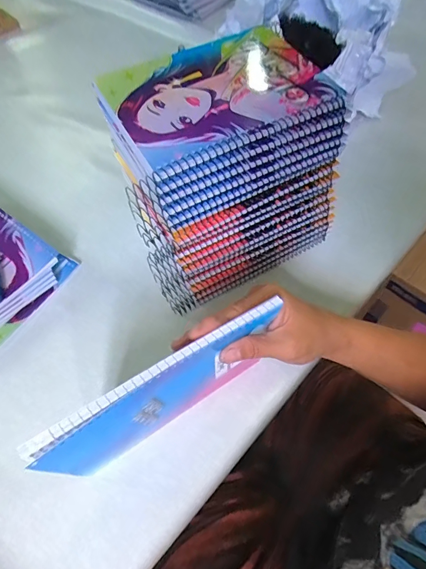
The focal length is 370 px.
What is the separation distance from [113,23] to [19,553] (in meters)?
0.90

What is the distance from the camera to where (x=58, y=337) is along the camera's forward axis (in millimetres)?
419

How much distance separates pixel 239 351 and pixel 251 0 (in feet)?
2.02

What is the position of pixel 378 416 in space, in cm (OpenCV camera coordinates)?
(21.0, 16.7, 47.4)

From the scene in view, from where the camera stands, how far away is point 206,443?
14.18 inches

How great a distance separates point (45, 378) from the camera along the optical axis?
39.5cm

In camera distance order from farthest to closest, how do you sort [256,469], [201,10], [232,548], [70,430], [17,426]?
[201,10] → [256,469] → [232,548] → [17,426] → [70,430]

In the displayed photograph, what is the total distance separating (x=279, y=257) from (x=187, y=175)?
7.26 inches

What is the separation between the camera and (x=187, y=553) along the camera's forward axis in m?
0.44

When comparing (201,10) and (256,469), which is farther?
(201,10)

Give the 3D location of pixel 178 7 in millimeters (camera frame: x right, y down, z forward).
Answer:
(-70, -562, 760)

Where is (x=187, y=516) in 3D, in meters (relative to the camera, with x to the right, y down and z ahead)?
(-0.022, 0.207, 0.334)

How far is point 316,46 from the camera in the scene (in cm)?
64.8

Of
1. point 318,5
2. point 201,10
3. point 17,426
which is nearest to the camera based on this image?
point 17,426

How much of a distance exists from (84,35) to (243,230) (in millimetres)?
674

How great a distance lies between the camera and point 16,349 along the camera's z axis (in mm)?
411

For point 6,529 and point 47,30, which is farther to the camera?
point 47,30

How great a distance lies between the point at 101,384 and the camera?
0.39 metres

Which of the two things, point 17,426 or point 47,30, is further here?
point 47,30

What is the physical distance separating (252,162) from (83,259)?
0.848 ft

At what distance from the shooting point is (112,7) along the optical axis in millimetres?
805

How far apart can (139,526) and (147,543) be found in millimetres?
15

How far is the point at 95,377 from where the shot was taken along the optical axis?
1.294ft
